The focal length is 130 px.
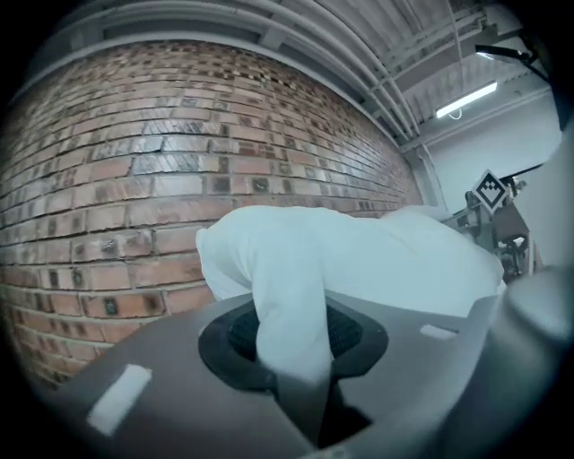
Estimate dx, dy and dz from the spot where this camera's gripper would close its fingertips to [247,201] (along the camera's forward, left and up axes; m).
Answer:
(0.210, 0.108, 0.114)

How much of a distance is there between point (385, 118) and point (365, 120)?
151.0cm

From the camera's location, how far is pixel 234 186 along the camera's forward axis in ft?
1.02

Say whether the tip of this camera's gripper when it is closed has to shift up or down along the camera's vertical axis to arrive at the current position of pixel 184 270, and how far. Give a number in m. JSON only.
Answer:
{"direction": "down", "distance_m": 0.035}

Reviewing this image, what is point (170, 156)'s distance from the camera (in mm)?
236

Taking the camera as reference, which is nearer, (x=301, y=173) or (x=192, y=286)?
(x=192, y=286)

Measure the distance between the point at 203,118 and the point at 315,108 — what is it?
60.3cm

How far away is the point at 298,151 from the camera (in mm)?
447

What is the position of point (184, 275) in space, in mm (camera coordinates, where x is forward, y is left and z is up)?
(220, 208, -99)

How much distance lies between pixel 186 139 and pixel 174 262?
0.978 ft

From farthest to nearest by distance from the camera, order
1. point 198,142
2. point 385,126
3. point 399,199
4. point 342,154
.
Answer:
point 385,126
point 399,199
point 342,154
point 198,142

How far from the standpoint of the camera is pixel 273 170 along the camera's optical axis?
1.233 feet

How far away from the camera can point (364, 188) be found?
2.136ft

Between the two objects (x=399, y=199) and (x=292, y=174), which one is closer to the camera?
(x=292, y=174)

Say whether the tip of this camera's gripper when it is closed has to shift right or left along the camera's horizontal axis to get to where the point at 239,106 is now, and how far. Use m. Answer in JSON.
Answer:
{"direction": "left", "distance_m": 0.179}

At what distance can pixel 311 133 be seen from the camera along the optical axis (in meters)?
0.52

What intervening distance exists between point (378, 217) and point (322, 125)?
0.58 m

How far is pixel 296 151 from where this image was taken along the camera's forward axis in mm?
442

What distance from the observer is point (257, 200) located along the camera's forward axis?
1.096 feet

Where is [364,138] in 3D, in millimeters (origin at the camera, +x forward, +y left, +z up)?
(886, -605, 702)

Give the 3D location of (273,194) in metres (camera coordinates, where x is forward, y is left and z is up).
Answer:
(0.360, 0.043, 0.087)

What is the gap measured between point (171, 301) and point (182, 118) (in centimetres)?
45.7

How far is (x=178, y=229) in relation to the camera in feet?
0.75

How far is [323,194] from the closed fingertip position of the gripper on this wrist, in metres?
0.41

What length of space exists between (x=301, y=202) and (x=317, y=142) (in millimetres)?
321

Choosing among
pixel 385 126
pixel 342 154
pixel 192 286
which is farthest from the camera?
pixel 385 126

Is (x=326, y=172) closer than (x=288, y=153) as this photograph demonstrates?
No
